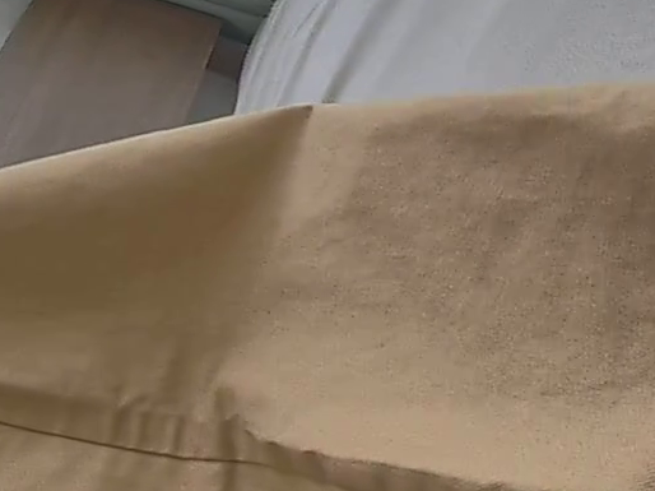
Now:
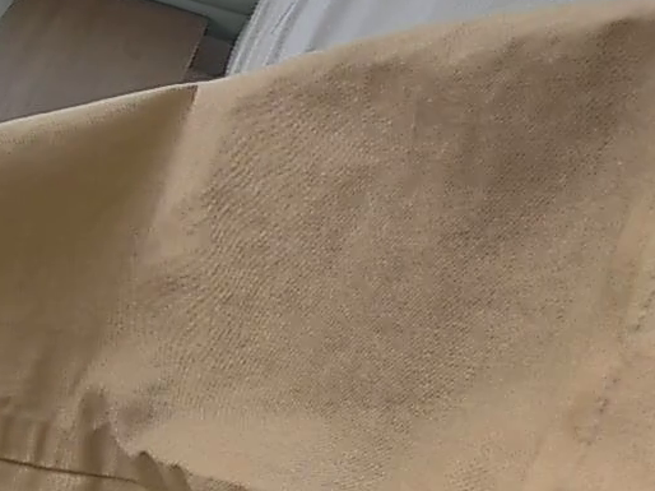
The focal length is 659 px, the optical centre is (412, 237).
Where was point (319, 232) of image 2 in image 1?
[478, 252]
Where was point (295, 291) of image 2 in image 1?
[456, 299]
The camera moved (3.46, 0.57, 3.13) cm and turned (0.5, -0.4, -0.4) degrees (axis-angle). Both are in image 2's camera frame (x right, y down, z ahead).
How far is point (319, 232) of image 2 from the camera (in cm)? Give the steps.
Match in image 1: (478, 252)
Lens distortion: small
Corrected for the turn = (478, 252) rotated by (-0.5, 0.4, 0.4) degrees = (483, 258)
Parallax in x = 483 − 319 = 164 px
Pixels from centre = 483 − 412 = 71 px
Depth = (focal length × move right − pixels from centre × move ahead) ÷ parallax = (659 × 3.46 − 71 × 3.13) ÷ 164 = (2280.14 − 222.23) ÷ 164 = 2057.91 ÷ 164 = 12.5 cm
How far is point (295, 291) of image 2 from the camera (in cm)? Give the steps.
Match in image 1: (456, 299)
Lens distortion: small
Corrected for the turn = (456, 299) rotated by (-0.5, 0.4, 0.4) degrees = (460, 305)
Parallax in x = 460 − 295 = 165 px
Pixels from centre = 460 − 412 = 48 px
Depth = (focal length × move right − pixels from centre × move ahead) ÷ parallax = (659 × 3.46 − 48 × 3.13) ÷ 165 = (2280.14 − 150.24) ÷ 165 = 2129.9 ÷ 165 = 12.9 cm
